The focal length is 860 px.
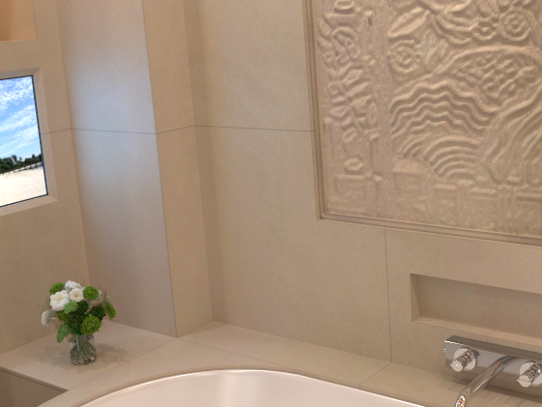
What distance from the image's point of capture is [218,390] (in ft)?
7.57

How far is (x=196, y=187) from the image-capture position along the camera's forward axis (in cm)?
253

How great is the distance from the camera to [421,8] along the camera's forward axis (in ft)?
6.49

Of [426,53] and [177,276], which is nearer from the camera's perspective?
[426,53]

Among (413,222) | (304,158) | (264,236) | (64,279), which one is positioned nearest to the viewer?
(413,222)

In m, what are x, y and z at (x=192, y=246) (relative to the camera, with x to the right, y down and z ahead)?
(-0.23, 0.12, 2.54)

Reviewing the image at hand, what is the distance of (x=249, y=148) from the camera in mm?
2383

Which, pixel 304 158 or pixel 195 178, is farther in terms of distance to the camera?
pixel 195 178

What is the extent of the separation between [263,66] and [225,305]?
29.4 inches

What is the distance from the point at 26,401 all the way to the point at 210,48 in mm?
1083

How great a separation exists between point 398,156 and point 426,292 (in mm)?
356

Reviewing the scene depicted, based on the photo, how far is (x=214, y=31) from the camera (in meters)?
2.37

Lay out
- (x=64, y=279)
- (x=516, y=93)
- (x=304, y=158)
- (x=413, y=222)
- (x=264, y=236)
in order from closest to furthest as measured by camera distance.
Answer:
(x=516, y=93) → (x=413, y=222) → (x=304, y=158) → (x=264, y=236) → (x=64, y=279)

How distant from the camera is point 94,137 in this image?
8.42ft

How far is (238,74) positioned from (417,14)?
0.58m

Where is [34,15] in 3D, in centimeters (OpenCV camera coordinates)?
(-68, -54, 249)

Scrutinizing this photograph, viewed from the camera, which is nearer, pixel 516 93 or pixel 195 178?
pixel 516 93

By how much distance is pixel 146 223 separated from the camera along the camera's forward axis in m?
2.50

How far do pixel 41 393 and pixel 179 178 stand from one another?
2.24ft

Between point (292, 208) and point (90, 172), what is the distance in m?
0.67

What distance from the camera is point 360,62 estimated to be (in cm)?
212

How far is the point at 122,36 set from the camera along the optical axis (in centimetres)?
239

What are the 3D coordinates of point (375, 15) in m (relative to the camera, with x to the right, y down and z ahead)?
(0.25, -0.46, 2.06)
